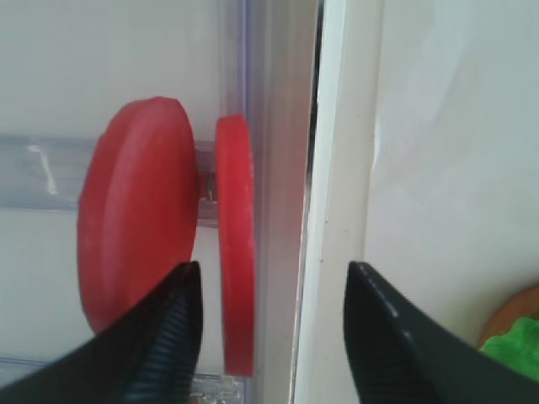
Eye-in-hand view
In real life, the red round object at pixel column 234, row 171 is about 7.2 centimeters long.
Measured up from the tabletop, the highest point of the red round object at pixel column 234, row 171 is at 8.4 centimeters.
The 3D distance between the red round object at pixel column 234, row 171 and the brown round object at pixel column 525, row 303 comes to 14.9 centimeters.
